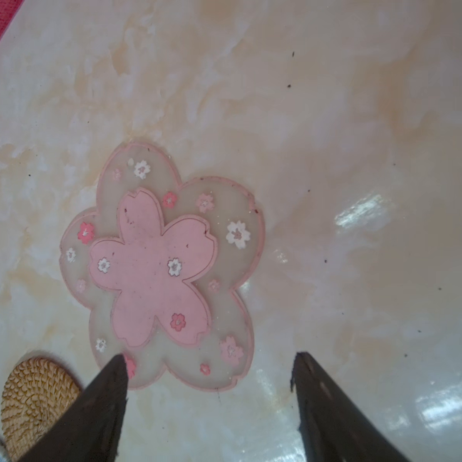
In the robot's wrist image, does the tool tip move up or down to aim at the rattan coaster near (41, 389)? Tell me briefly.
The gripper should go down.

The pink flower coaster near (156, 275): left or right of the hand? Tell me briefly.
Should be left.

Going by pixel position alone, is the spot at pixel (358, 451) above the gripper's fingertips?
No.

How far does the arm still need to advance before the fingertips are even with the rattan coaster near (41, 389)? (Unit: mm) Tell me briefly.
66 mm.

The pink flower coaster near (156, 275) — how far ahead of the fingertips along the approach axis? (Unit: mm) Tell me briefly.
Around 75 mm forward.

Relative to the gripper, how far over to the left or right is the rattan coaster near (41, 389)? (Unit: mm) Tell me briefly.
My estimate is 132 mm left.

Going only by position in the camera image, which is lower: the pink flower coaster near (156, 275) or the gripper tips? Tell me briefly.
In the camera image, the gripper tips appear lower than the pink flower coaster near (156, 275).

